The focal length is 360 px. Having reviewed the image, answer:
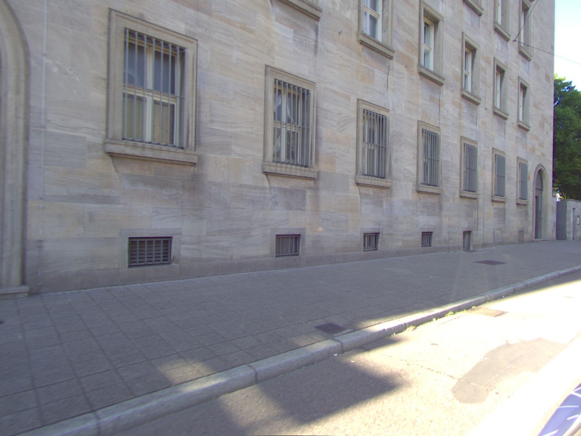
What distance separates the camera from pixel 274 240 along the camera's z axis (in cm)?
862

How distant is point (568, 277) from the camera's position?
9812 mm

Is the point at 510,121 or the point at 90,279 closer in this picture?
the point at 90,279

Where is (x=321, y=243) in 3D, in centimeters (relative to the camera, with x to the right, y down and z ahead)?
(82, 66, 962)

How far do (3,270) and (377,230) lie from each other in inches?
358

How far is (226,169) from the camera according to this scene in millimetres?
7739

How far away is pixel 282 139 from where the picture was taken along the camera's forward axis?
858 cm

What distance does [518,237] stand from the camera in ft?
63.0

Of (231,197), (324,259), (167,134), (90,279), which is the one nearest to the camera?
(90,279)

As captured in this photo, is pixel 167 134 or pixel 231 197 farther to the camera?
pixel 231 197

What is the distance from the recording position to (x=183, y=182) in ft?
23.4

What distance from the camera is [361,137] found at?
10.6 meters

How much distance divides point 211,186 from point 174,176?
0.81 metres

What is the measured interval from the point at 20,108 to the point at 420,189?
11325 millimetres

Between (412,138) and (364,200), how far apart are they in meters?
3.34

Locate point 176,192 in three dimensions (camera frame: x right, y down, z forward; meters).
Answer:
(-2.23, -0.47, 7.05)

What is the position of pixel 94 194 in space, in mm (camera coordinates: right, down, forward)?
(-3321, -390, 6118)

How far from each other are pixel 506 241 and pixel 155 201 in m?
17.5

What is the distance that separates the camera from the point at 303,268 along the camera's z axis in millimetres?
8845

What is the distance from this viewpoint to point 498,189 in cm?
1723

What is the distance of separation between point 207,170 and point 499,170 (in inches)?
600

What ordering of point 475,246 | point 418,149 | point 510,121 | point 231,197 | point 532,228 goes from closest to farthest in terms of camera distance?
point 231,197, point 418,149, point 475,246, point 510,121, point 532,228

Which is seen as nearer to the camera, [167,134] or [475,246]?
[167,134]
